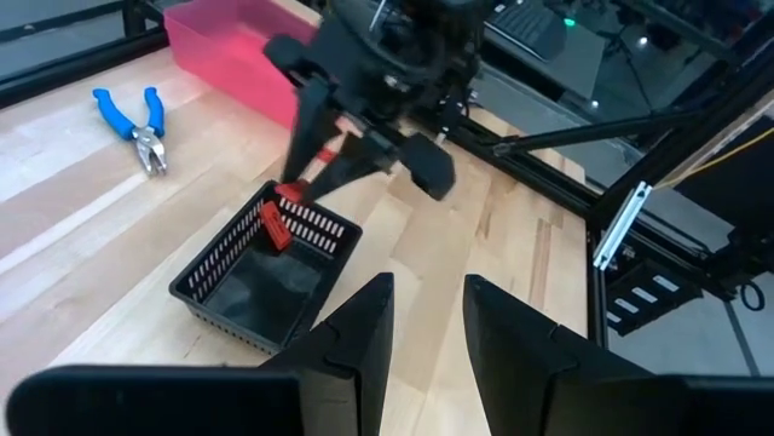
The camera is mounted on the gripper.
**Suppose a hand presses on the camera-view left side of the pliers at (143, 135) and shoves it sideways; will the pliers at (143, 135) go away from the gripper or toward the gripper?**
Toward the gripper

**Stitching this image onto the right end of a panorama, would the pliers at (143, 135) sit nearer the stitch line than the far edge?**
Yes

